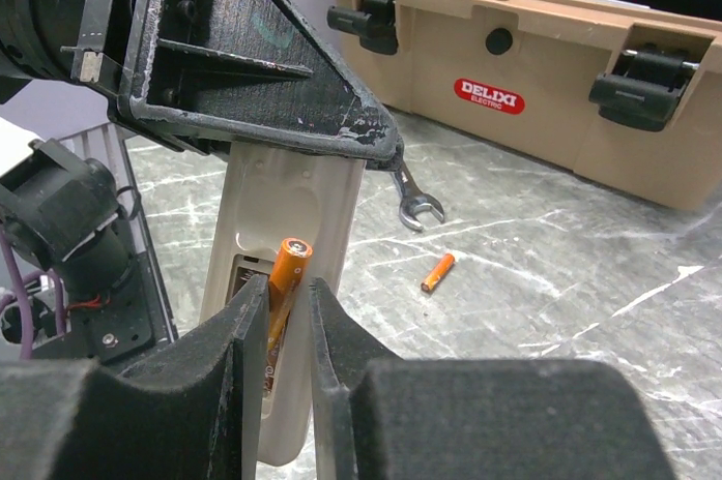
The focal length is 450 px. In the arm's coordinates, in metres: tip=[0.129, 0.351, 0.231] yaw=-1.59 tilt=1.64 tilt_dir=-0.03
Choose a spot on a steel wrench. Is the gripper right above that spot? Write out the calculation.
Steel wrench: pixel (417, 203)
Spot straight below the gripper: (288, 285)
Error right in the picture ≈ 0.095 m
Error up in the picture ≈ 0.252 m
Picture right, in the arm's axes = (cos(yaw), sin(yaw)) = (cos(-1.59), sin(-1.59)) = (-0.019, -1.000)
Picture up, in the arm's axes = (-sin(yaw), cos(yaw)) = (1.000, -0.019)
Move = error right × picture right + error up × picture up = 0.095 × (-0.019, -1.000) + 0.252 × (1.000, -0.019) = (0.250, -0.100) m
New position = tip + move = (0.129, 0.351) + (0.250, -0.100) = (0.379, 0.251) m
Length of the move = √(0.250² + (-0.100)²) = 0.269 m
Lined up (within 0.02 m)? 0.269 ≥ 0.02, so no
